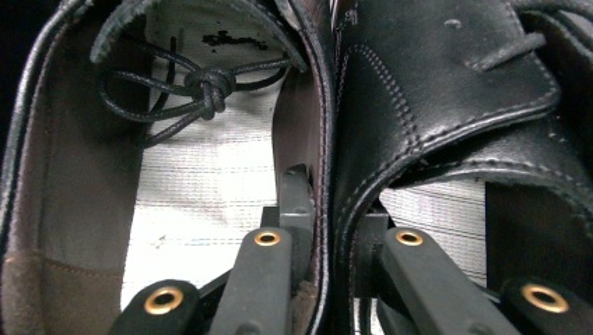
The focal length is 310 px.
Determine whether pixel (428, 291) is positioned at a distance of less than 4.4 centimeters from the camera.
nope

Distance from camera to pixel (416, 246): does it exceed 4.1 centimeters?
yep

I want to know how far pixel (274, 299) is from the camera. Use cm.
5.6 centimeters

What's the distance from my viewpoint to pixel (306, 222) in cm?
7.9 centimeters

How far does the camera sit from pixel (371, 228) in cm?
7.7 centimeters

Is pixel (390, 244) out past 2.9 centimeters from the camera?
yep

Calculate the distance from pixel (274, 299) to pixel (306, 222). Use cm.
2.7 centimeters

